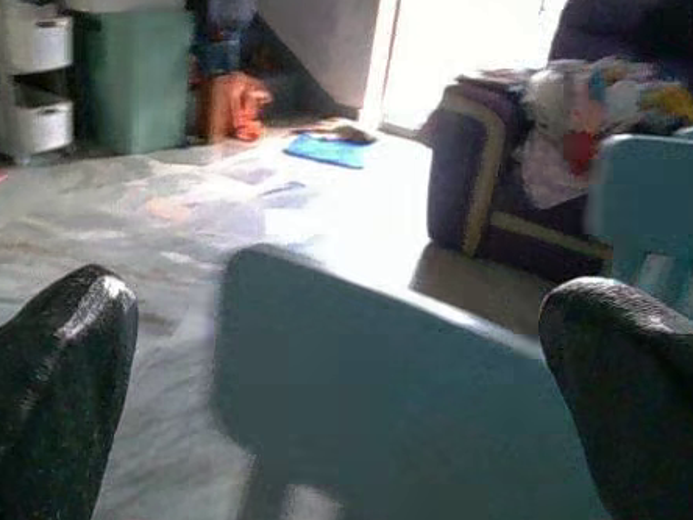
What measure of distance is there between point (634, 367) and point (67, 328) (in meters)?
0.070

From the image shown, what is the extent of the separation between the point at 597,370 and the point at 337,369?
442 millimetres

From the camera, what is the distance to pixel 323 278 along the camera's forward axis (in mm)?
521

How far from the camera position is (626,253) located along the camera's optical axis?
113.9cm

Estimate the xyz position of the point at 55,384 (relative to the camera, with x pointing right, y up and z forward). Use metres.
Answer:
(-0.033, -0.014, 0.069)

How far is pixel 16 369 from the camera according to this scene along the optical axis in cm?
6.8

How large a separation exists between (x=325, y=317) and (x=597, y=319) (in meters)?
0.438

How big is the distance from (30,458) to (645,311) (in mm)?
77

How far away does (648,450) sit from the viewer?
8.1cm

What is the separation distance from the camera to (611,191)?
43.10 inches

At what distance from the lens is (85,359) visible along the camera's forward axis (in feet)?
0.254

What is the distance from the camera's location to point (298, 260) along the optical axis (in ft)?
1.755

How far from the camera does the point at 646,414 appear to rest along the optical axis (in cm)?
8.1

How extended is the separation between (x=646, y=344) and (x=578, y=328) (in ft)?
0.049

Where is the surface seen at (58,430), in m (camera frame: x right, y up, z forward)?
(-0.032, -0.019, 0.069)

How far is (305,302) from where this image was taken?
1.740 feet

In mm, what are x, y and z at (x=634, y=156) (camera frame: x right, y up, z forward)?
(462, 167, 1073)
